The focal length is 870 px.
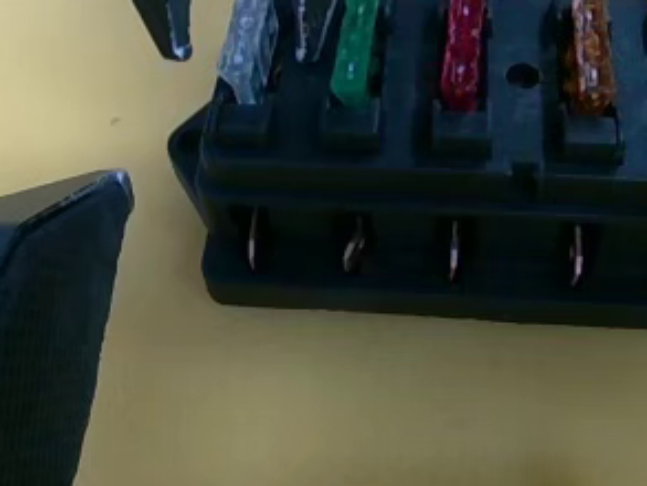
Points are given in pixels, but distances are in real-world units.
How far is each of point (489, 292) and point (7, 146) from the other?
0.292 ft

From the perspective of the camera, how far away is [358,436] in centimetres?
12.9

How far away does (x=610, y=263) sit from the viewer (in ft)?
0.43

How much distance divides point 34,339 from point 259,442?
58 mm

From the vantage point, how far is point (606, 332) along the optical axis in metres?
0.14

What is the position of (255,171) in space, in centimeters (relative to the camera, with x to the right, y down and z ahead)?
(-1.0, -1.0, 12.4)

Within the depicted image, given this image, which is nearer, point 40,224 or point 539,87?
point 40,224

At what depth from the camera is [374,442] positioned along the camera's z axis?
0.13 meters

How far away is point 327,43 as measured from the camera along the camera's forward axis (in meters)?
0.13

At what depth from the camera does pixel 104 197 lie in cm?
9.8

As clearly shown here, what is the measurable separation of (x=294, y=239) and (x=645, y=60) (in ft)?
0.20

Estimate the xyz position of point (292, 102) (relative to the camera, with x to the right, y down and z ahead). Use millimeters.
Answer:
(-5, -21, 128)

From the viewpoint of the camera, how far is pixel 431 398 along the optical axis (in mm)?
133

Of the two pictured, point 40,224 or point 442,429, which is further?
point 442,429

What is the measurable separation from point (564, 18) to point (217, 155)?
0.188 ft

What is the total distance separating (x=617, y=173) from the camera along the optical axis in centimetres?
11.9

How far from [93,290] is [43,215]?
1.5 centimetres

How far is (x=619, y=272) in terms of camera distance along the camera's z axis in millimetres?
132

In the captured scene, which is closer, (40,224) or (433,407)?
(40,224)

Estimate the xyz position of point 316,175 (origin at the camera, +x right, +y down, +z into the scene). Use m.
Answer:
(-0.001, -0.010, 0.123)

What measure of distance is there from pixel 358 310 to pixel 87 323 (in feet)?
0.18
